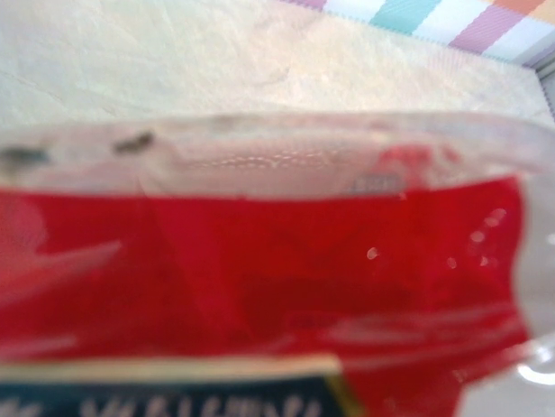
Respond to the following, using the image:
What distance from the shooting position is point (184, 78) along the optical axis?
38.7 centimetres

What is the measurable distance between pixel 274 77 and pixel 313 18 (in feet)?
0.454

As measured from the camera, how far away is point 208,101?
38.9 centimetres

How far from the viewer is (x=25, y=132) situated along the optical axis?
30.5 cm

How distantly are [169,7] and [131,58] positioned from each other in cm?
9.1

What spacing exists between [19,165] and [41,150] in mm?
22

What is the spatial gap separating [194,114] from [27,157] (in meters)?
0.159

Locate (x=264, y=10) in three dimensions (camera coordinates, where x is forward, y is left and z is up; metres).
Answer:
(0.471, 0.017, 0.263)

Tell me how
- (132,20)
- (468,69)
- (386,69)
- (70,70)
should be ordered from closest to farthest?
(70,70)
(132,20)
(386,69)
(468,69)

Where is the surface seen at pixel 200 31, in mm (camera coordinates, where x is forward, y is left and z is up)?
(417, 91, 210)

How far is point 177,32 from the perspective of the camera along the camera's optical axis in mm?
404

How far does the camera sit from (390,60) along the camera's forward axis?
541 millimetres

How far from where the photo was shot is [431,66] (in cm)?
57.9

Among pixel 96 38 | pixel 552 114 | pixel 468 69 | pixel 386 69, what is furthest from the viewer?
pixel 552 114

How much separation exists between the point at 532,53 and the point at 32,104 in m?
0.833

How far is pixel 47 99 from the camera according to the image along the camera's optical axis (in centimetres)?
32.2

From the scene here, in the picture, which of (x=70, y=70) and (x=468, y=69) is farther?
(x=468, y=69)

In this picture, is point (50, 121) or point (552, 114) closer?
point (50, 121)

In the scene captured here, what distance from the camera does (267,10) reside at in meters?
0.473

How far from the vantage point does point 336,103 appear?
1.527ft

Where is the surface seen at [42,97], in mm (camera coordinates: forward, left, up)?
(320, 216, 102)

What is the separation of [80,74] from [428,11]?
516 millimetres
